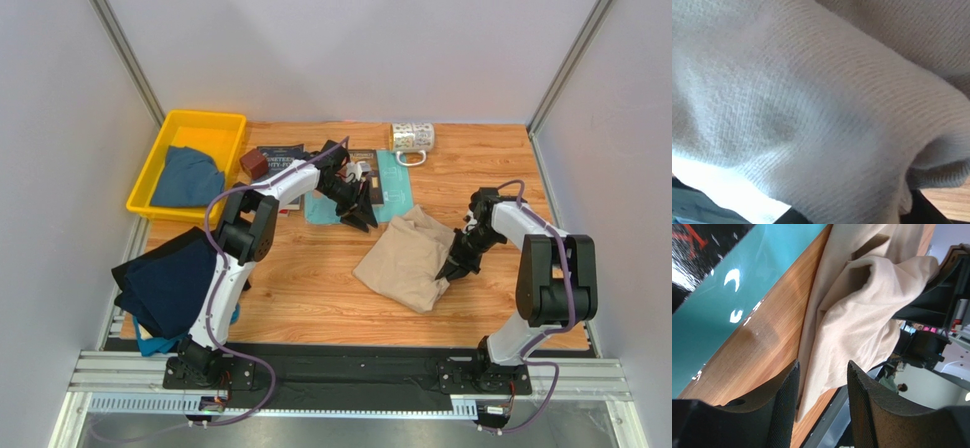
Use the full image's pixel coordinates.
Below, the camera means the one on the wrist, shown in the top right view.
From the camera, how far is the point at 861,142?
0.09m

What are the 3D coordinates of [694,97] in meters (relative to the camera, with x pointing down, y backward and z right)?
(-0.003, -0.096, -0.025)

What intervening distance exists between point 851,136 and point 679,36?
1.62 inches

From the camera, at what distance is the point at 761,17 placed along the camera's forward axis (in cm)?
9.4

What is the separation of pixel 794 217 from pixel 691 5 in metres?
0.05

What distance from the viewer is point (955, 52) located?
0.10 m

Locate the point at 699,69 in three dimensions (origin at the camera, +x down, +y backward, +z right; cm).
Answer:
(-0.8, -9.5, -2.4)

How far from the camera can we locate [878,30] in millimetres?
109

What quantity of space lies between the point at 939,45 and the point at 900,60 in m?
0.01

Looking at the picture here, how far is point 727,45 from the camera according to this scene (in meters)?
0.09

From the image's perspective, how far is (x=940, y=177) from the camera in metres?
0.10

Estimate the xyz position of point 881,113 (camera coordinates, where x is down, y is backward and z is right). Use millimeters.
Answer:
(0, -86, 12)

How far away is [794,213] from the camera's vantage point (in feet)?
0.31

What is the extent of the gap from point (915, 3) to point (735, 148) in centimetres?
4.9

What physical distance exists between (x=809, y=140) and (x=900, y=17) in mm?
37

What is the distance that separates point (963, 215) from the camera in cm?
26.7

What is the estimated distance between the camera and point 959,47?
10.2 cm
